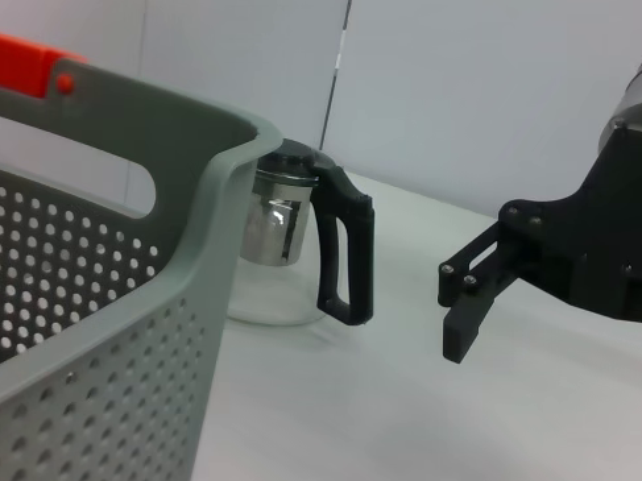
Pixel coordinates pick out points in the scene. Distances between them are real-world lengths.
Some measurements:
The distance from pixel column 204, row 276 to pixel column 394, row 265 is 18 inches.
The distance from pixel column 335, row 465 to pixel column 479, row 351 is 8 inches.
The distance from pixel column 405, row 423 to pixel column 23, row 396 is 13 inches.
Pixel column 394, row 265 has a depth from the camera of 28 inches.
